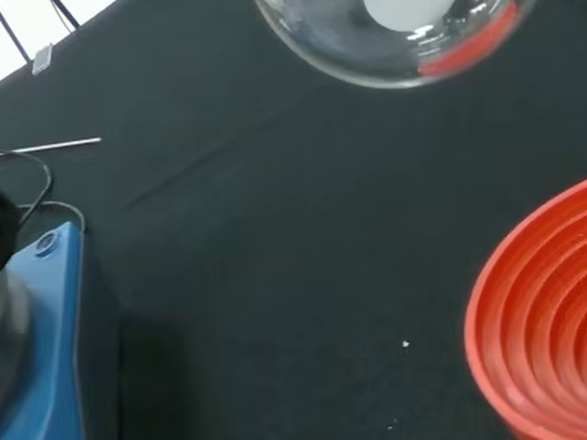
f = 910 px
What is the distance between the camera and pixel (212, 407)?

approximately 36.8 cm

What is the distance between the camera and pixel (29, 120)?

approximately 70.8 cm

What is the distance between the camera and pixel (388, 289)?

approximately 36.3 cm

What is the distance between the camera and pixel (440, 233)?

approximately 36.9 cm

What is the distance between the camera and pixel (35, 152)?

approximately 65.8 cm

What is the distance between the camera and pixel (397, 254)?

approximately 37.3 cm

